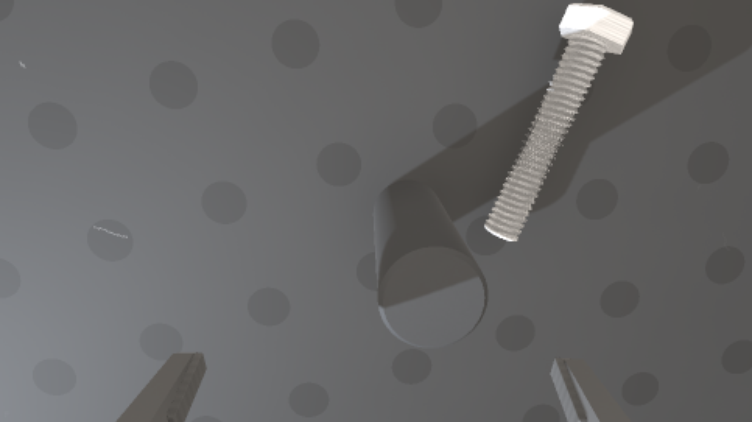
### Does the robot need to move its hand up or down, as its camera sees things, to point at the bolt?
up

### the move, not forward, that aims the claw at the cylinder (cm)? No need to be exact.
right: 1 / up: 2

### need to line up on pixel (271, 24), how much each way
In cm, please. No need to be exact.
left: 5 / up: 7

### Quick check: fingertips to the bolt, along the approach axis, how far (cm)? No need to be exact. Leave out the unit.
9

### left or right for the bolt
right

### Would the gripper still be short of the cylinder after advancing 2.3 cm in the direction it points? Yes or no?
No.

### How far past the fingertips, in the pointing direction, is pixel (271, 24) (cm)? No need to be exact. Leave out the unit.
11

